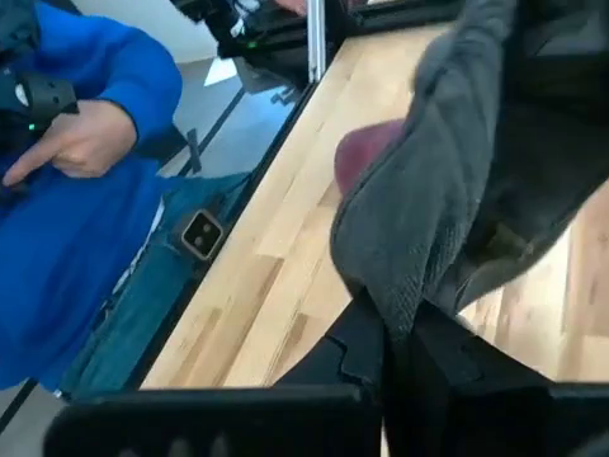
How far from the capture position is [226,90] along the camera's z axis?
10.108ft

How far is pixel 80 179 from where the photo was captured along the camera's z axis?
0.615m

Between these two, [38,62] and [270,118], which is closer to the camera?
[38,62]

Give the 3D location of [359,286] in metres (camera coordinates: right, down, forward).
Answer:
(0.013, 0.014, 0.096)

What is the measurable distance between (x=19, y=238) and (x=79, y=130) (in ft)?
0.526

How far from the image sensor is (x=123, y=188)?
2.139ft

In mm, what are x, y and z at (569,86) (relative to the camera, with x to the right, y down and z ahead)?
(90, -48, 129)

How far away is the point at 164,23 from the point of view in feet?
11.367

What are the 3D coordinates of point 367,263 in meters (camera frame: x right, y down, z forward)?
(0.015, 0.008, 0.095)

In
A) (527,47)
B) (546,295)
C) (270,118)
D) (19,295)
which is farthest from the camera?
(270,118)

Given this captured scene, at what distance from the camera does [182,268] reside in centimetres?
58.9

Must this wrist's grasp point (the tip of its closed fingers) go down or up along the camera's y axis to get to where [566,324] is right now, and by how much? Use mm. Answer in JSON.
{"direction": "down", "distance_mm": 53}

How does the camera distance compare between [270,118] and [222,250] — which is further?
[270,118]

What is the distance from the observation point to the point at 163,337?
0.460 metres

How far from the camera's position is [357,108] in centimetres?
56.3

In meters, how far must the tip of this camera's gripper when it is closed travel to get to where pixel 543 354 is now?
0.239

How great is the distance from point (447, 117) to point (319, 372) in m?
0.066

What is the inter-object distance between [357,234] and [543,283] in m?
0.279

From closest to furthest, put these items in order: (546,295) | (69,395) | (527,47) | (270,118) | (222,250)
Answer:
(527,47) → (546,295) → (222,250) → (69,395) → (270,118)

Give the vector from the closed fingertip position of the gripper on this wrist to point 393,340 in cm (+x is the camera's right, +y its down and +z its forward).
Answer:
(-0.5, 0.5, -2.4)

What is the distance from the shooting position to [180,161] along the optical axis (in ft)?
8.789

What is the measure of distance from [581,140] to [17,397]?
2.221 m

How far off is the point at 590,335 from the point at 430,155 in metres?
0.267

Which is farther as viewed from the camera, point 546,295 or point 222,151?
point 222,151

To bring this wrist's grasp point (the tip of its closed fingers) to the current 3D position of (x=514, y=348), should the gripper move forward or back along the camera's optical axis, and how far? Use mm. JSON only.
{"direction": "forward", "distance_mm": 183}

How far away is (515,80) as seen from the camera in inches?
5.26

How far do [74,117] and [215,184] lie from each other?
230 mm
